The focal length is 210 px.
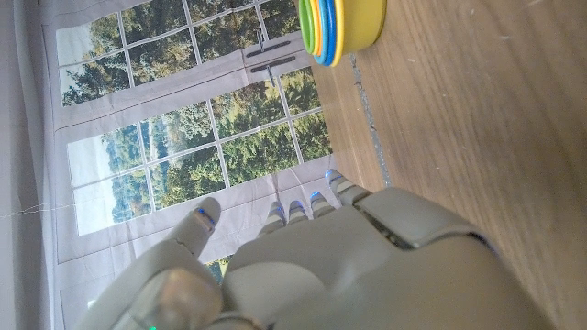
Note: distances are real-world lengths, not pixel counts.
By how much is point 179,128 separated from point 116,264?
0.34 metres

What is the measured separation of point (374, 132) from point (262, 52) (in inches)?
16.84

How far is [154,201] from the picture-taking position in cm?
51.6

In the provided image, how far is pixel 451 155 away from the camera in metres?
0.14

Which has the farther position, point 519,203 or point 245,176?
point 245,176

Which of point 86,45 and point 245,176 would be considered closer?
point 245,176

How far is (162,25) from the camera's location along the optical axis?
0.58 m

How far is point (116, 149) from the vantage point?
539 millimetres

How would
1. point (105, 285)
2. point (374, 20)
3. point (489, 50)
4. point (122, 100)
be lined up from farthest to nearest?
point (122, 100)
point (105, 285)
point (374, 20)
point (489, 50)

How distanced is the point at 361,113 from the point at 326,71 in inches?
6.72

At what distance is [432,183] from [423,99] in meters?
0.06

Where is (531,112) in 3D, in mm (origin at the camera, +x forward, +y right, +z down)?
(94, 111, -24)

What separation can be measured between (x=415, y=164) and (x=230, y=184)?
42.3 centimetres

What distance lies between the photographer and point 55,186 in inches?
20.82

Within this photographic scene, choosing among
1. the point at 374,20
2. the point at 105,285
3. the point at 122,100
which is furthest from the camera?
the point at 122,100

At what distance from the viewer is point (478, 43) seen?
11.0 cm

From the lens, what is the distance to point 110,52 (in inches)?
22.89

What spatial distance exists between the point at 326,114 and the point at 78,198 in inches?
25.73

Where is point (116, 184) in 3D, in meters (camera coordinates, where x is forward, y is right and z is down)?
(0.525, -0.442, 0.035)

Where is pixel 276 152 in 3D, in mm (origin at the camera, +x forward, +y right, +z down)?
(525, -32, -40)

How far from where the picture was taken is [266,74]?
0.55 m

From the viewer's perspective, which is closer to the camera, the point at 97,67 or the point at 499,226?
the point at 499,226

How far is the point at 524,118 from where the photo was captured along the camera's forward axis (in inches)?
3.83
